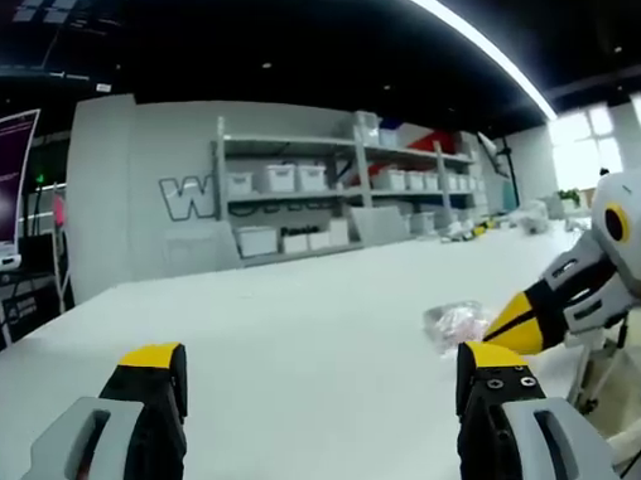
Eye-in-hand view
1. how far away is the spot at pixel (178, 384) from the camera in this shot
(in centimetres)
8.5
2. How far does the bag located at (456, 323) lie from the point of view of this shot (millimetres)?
231
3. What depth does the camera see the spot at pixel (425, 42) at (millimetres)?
2336
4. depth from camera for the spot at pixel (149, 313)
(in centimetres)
46.6
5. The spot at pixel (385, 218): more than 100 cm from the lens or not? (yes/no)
yes
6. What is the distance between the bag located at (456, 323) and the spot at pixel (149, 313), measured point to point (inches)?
21.6
